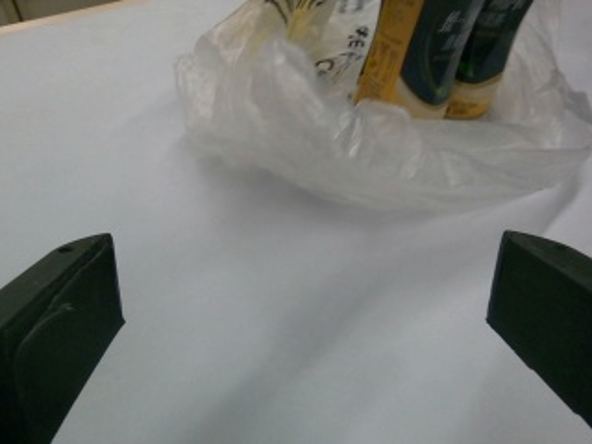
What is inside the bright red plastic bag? The plastic bag isn't red; it is clear or whitish, and holds packages with yellow and dark green on them.
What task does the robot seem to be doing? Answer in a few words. Reaching toward a bag of items
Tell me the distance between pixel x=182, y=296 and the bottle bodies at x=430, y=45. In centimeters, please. About 18.3 cm
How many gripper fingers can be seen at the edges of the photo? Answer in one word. Two
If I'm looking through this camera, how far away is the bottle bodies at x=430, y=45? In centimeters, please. About 22.0 cm
